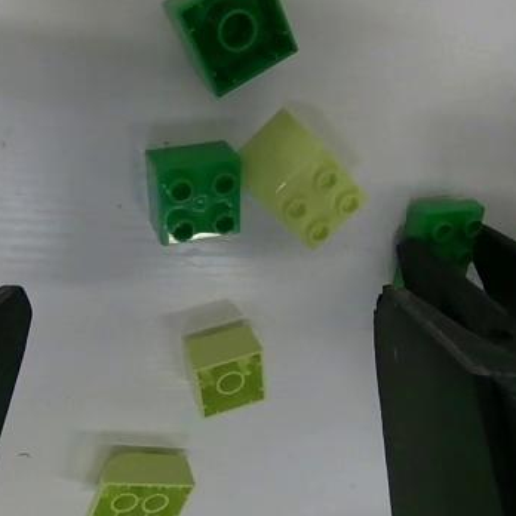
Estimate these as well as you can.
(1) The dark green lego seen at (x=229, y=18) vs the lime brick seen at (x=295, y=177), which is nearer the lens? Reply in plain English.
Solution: In this photo, of the dark green lego seen at (x=229, y=18) and the lime brick seen at (x=295, y=177), the one closer to the camera is the dark green lego.
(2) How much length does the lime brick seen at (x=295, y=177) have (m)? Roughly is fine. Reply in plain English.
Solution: At its longest, the lime brick seen at (x=295, y=177) measures roughly 0.05 meters.
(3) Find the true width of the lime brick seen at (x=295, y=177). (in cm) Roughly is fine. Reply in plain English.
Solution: The lime brick seen at (x=295, y=177) has a width of 3 centimeters.
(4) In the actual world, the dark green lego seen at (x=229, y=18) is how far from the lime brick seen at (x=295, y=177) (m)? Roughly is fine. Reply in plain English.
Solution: Going straight from the dark green lego seen at (x=229, y=18) to the lime brick seen at (x=295, y=177) covers 0.06 meters.
